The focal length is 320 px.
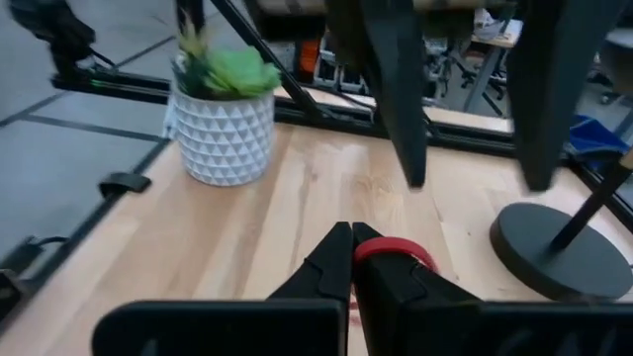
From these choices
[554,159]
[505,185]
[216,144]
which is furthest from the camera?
[505,185]

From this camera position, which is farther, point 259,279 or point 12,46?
point 12,46

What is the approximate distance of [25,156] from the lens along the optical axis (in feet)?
5.543

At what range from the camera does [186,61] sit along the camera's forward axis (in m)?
0.375

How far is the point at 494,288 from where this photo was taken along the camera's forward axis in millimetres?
362

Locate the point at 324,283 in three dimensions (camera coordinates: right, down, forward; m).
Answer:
(0.001, 0.021, 0.064)

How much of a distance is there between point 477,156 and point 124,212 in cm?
57.9

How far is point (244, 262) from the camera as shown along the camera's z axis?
13.72 inches

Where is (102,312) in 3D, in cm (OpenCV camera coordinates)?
(-19.5, 12.0, 28.5)

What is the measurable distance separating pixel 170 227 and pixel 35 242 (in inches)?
4.72

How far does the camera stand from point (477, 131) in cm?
64.1

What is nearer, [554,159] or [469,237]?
[554,159]

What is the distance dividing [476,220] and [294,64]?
227.2 centimetres

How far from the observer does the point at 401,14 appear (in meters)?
0.105

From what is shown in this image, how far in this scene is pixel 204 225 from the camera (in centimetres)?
38.2

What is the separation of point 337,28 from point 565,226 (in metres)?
0.409

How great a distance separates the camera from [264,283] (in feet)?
1.088
